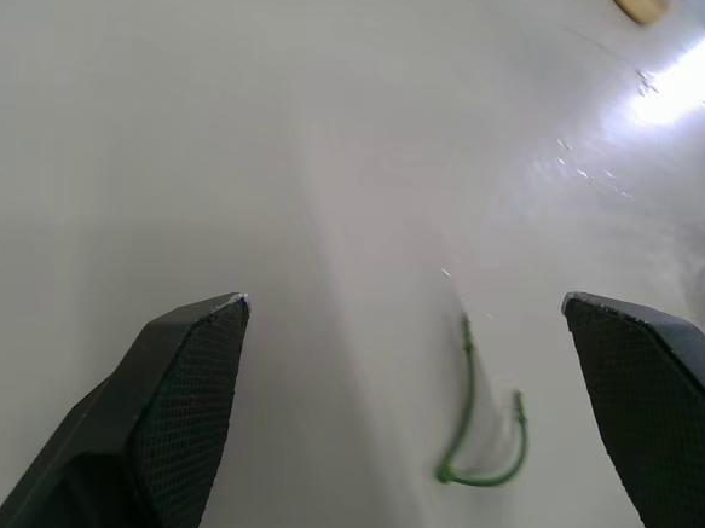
> Let me know the depth of point (42, 276). I need it in millimetres. Leave out the unit.
92
> From the viewpoint of this shot, is point (159, 429) under 48 millimetres away?
No
> Point (658, 108) is how far from the camera? I need it in millimetres. Leave out the unit.
403
> Next: point (313, 243) or point (648, 516), which is closer to the camera?
point (648, 516)
> What's the z-distance of point (663, 341) from the camera? I need it in millimetres. Leave out the unit.
69
> How much distance separates the camera from point (149, 342)? I need it in millimetres. Leave out the unit.
71
